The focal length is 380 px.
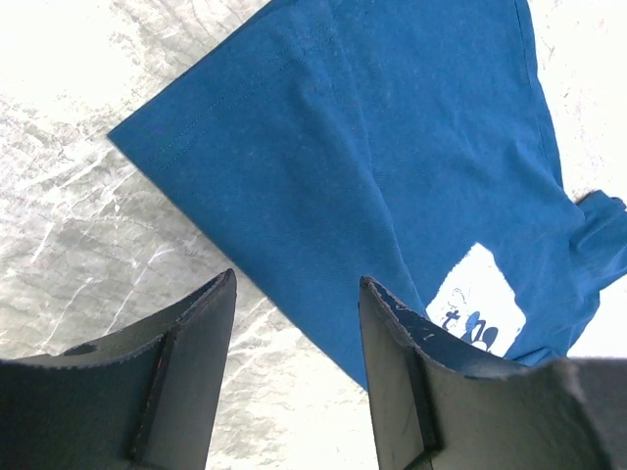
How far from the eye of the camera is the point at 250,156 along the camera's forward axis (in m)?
0.21

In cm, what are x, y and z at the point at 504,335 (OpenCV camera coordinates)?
(22.3, 11.4, 44.3)

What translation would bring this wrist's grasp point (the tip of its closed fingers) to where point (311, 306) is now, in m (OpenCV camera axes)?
(0.005, 0.031, 0.120)

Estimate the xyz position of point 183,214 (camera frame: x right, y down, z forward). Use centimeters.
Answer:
(-6.9, -1.2, 20.6)

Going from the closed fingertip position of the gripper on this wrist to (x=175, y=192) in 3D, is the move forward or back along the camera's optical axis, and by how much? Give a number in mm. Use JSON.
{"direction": "forward", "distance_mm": 50}

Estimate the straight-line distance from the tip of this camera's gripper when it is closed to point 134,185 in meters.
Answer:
0.10

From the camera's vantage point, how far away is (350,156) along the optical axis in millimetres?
252

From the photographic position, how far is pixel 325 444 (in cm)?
32.3

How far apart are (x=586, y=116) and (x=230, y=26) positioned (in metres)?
0.41

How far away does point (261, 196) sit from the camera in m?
0.23

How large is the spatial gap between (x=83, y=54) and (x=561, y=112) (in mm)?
423

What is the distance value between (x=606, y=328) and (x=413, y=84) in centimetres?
64.2

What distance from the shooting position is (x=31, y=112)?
160 mm

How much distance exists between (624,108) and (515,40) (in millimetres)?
259

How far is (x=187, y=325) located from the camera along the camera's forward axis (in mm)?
94

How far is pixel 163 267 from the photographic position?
0.682ft

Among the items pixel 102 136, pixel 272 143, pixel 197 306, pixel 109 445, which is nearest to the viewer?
pixel 109 445

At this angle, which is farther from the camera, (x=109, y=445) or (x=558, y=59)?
(x=558, y=59)

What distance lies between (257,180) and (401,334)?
0.501ft

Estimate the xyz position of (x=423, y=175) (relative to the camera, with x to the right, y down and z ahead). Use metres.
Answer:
(0.086, -0.048, 0.295)

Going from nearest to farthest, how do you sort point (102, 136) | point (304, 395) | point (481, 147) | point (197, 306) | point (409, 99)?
1. point (197, 306)
2. point (102, 136)
3. point (409, 99)
4. point (304, 395)
5. point (481, 147)

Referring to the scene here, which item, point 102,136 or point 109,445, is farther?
point 102,136

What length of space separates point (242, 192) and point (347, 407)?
8.40 inches

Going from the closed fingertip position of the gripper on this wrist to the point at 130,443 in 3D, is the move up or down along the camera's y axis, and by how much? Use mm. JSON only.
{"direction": "down", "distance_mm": 20}

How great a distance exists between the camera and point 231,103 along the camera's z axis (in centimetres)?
20.2

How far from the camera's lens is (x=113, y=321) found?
0.20m

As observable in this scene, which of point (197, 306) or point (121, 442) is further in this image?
point (197, 306)
